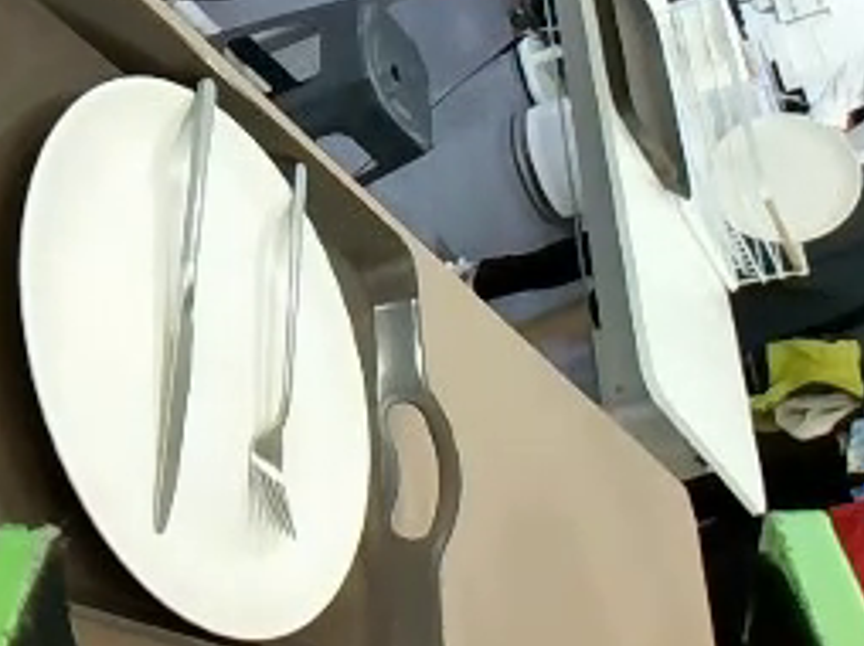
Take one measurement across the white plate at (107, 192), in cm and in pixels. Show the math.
Actual size ~ 25.0 cm
Edges: (119, 83), (270, 638)
Apparent size = sqrt((270 - 119)**2 + (638 - 83)**2) = 575 px
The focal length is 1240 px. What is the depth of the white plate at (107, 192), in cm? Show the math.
Distance from the camera = focal length * actual size / apparent size = 1240 * 25.0 / 575 = 53.9 cm
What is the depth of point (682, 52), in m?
1.98
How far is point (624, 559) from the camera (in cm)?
104.9
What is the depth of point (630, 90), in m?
1.65
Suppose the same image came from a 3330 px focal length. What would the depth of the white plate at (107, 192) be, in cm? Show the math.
Distance from the camera = focal length * actual size / apparent size = 3330 * 25.0 / 575 = 144.8 cm
